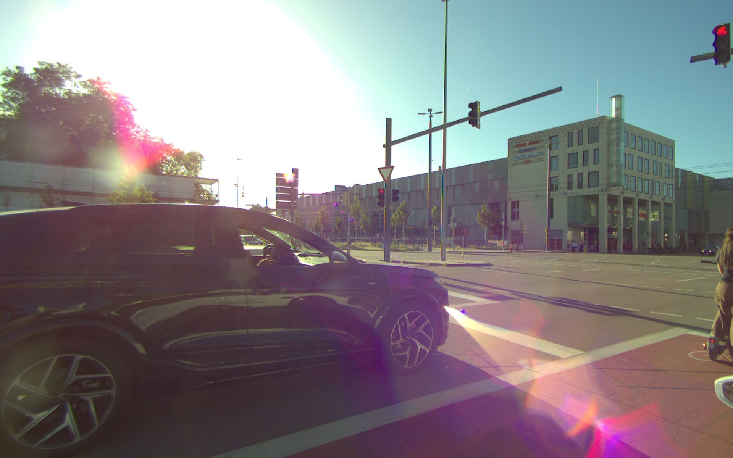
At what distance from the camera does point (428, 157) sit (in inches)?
1604

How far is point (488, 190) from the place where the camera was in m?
77.7

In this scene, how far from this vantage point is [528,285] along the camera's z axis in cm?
1038

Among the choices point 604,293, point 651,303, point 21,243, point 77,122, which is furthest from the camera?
point 77,122

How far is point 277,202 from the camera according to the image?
3259 cm

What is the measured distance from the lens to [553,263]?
18.8 m

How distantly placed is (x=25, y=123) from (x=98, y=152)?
10.8 m

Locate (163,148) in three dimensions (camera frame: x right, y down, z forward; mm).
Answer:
(-35923, -13999, 65587)

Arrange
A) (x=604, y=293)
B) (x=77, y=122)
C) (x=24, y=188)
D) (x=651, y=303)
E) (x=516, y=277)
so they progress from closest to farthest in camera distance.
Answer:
1. (x=651, y=303)
2. (x=604, y=293)
3. (x=516, y=277)
4. (x=24, y=188)
5. (x=77, y=122)

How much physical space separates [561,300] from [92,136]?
64.8 meters

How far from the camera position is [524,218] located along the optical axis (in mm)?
70715

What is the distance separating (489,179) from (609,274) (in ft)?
218

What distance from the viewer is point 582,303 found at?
26.2ft

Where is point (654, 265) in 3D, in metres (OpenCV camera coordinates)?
(14.30, 1.62, 18.86)

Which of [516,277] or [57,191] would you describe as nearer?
[516,277]

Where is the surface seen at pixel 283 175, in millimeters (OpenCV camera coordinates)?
(-7496, -4694, 32844)

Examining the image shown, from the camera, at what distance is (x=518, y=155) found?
71768mm

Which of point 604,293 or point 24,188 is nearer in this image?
point 604,293

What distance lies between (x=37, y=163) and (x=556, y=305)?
4894 cm

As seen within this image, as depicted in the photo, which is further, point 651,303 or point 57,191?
point 57,191

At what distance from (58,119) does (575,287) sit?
57.6m

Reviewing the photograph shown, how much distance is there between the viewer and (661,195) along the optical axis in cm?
7185

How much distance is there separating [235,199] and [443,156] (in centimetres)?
3009
